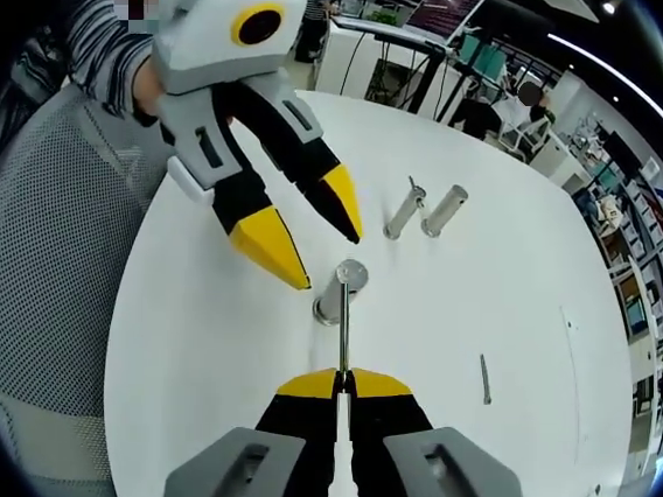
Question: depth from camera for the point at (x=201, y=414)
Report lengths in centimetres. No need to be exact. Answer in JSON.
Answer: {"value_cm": 12}

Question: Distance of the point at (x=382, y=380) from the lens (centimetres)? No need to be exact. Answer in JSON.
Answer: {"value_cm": 9}

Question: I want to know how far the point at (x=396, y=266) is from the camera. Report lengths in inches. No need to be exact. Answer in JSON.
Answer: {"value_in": 9}

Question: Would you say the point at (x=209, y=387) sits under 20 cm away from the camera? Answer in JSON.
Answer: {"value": true}

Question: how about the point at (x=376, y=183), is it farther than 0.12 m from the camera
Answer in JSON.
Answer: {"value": true}

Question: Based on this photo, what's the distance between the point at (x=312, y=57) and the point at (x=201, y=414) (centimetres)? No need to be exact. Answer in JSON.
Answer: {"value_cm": 381}

